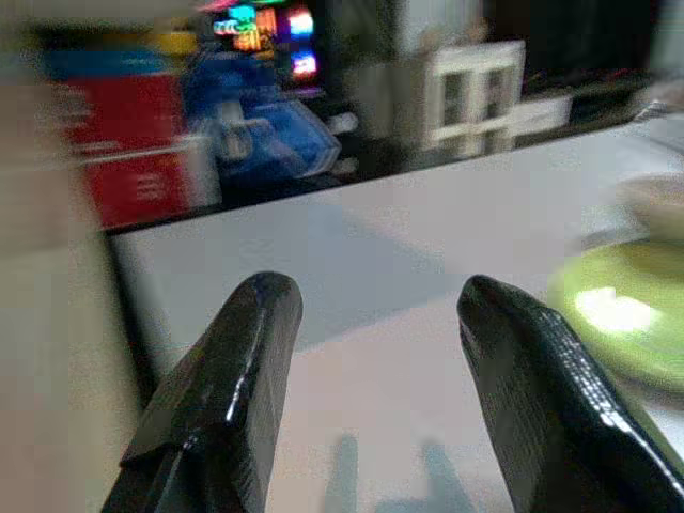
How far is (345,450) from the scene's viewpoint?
26.2cm

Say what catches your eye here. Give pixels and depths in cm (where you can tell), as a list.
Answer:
- plate (624,321): 35.1 cm
- red box (138,160)
- white cabinet (476,92)

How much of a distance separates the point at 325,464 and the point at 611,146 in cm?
93.6

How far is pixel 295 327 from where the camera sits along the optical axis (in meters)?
0.104

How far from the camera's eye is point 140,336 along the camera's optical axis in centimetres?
41.4

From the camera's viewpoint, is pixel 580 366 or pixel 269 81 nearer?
pixel 580 366

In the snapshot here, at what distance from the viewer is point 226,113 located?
747 mm

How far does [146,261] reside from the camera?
52.4 cm

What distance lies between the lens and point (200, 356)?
0.068 m

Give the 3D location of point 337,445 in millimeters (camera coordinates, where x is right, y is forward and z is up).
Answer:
(-5, 266, -115)

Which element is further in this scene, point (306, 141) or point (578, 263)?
point (306, 141)

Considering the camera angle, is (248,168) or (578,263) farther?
(248,168)

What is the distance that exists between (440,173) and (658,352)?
1.831 feet

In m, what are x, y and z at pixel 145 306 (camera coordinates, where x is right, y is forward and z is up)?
(-0.201, 0.439, -0.050)

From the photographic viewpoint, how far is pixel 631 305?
37.3 cm

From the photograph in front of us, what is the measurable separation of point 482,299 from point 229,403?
0.055m

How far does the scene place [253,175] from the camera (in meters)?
0.792

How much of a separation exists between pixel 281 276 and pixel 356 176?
80.5cm
